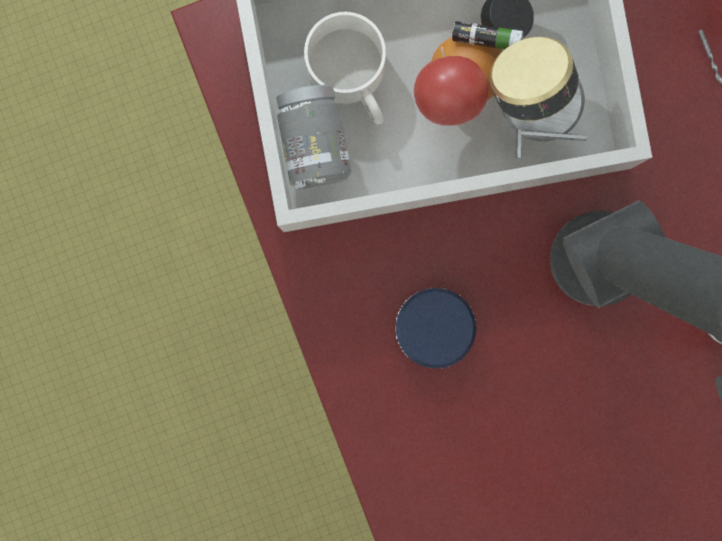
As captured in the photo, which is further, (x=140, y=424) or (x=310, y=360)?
(x=140, y=424)

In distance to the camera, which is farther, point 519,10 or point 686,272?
point 519,10

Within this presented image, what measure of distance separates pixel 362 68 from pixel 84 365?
42.46 inches

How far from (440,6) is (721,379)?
0.678 meters

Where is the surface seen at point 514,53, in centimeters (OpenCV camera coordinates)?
(15.4, -21.7, 152.0)

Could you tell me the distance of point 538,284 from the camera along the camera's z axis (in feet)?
5.354

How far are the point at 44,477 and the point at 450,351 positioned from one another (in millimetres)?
1148

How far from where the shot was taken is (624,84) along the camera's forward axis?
4.990 ft

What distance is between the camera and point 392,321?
1631mm

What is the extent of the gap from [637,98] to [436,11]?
0.253 m

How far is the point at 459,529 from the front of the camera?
162.5cm

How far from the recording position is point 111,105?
8.342 feet

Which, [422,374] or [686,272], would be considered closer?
[686,272]

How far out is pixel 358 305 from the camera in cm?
163.2

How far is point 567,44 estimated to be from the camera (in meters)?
1.636

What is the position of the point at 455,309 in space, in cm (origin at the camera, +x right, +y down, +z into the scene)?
(9.9, 4.1, 159.6)

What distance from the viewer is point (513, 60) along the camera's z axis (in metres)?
1.515
